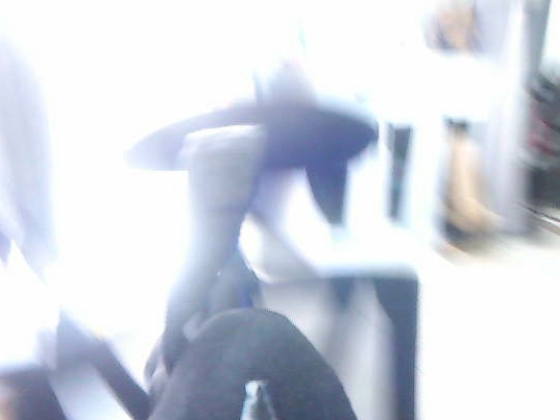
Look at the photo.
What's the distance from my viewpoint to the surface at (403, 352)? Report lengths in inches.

24.6

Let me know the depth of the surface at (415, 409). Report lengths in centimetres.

62.2

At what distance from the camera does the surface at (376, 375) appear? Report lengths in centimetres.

61.8

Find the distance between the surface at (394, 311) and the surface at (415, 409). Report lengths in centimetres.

12.9

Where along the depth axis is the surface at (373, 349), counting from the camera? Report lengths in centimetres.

62.1

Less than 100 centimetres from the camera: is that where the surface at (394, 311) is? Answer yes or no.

yes

